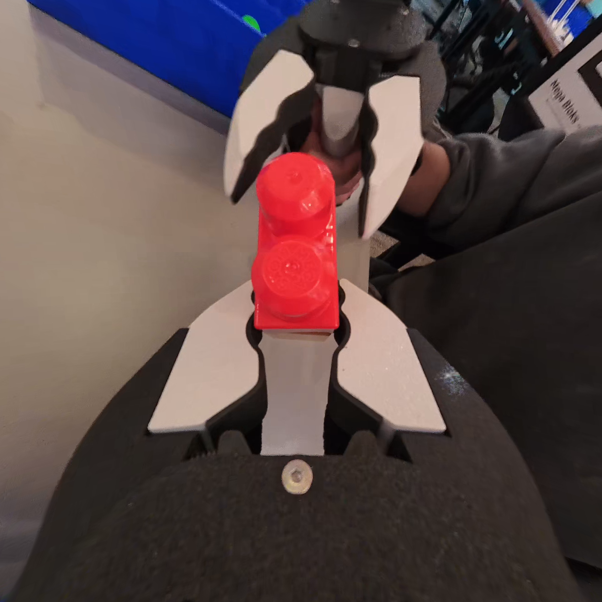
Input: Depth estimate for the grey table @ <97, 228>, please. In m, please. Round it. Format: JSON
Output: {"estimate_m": 0.22}
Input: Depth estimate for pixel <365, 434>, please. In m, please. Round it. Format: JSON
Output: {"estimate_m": 0.06}
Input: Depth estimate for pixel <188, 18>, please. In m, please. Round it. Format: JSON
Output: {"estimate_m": 0.24}
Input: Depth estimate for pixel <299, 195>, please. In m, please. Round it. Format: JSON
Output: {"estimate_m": 0.08}
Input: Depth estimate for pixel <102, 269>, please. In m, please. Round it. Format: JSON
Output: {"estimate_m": 0.21}
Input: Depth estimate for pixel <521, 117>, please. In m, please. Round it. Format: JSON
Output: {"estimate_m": 0.54}
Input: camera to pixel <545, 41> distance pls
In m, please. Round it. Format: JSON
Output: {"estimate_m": 1.47}
